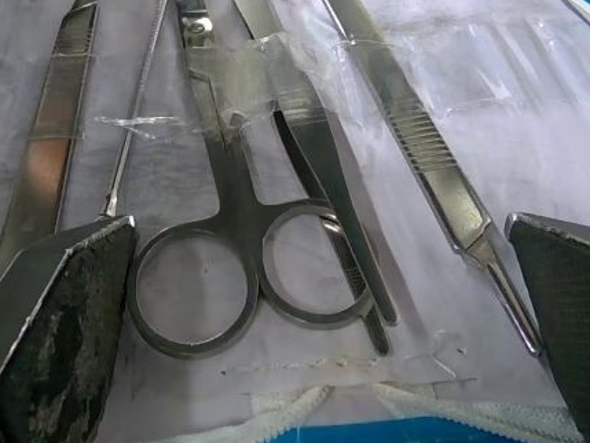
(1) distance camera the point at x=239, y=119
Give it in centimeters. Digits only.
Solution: 11.8
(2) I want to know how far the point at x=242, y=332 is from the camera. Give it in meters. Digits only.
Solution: 0.090
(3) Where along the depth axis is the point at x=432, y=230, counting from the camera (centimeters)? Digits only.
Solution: 10.1
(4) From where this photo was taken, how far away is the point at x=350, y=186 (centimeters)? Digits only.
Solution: 10.8
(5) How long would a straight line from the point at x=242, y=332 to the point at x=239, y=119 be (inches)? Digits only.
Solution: 2.0
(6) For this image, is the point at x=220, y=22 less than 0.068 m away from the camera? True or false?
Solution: false
